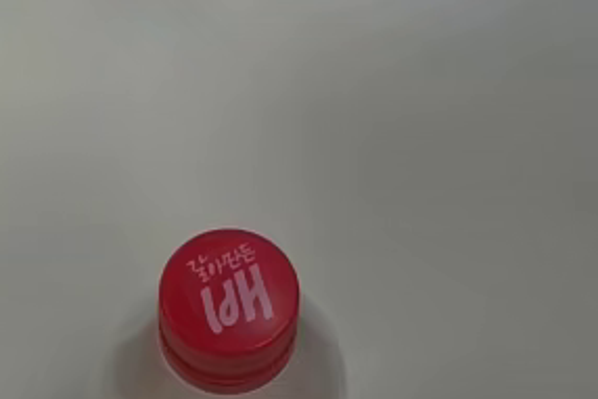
**Question:** How wide do my fingers need to spread to hold the red cap?
**Answer:** Approximately 29 mm.

